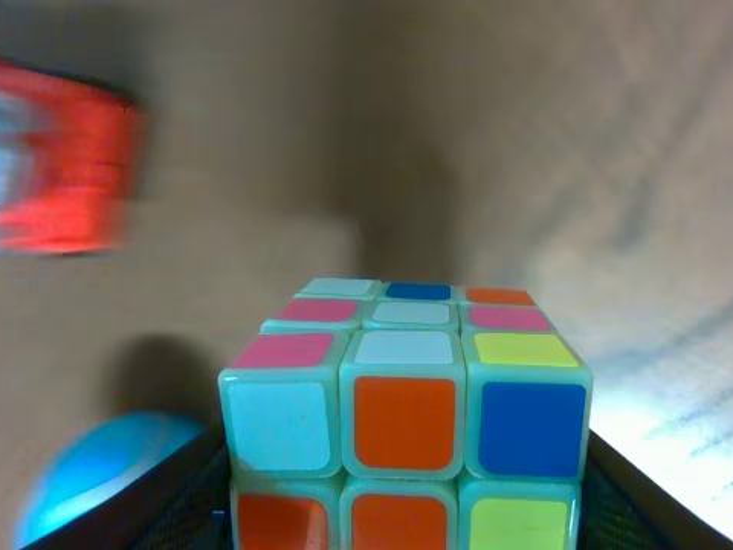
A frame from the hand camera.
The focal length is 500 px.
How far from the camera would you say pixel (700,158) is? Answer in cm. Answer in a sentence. The distance from the camera to pixel (700,158) is 15.0 cm.
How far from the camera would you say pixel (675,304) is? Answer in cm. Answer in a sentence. The distance from the camera to pixel (675,304) is 15.7 cm.
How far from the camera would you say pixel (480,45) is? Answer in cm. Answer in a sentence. The distance from the camera to pixel (480,45) is 16.1 cm.
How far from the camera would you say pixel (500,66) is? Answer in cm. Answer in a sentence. The distance from the camera to pixel (500,66) is 16.1 cm.
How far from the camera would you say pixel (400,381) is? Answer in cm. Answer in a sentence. The distance from the camera to pixel (400,381) is 7.2 cm.
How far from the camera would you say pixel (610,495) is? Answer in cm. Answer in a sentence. The distance from the camera to pixel (610,495) is 7.1 cm.
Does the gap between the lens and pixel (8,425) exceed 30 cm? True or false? False
